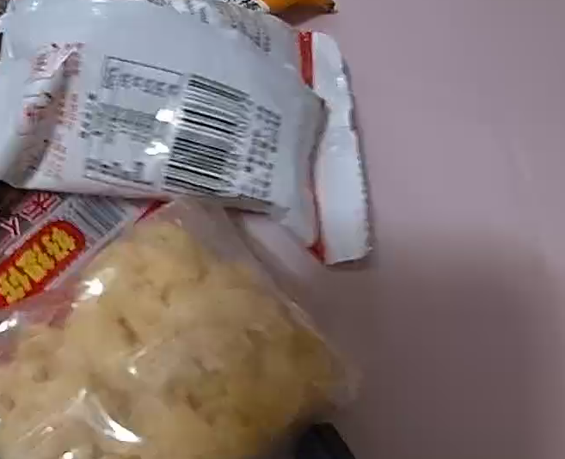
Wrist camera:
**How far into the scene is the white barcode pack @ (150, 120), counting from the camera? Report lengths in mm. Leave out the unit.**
128

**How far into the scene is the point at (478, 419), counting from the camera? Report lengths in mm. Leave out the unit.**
138

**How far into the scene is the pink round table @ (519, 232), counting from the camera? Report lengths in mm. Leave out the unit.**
180

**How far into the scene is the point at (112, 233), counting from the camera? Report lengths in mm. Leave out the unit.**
138

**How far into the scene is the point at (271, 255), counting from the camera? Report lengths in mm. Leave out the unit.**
152

